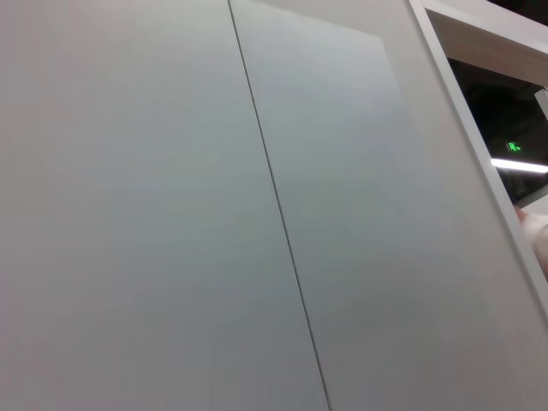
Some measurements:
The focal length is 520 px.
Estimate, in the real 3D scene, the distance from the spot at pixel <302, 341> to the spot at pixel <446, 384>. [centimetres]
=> Straight line: 29.8cm.
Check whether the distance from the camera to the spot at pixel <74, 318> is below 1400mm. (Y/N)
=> Y
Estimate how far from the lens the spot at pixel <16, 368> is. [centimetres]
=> Roughly 54.5cm from the viewpoint.
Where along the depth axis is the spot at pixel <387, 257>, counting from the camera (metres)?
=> 0.914m.
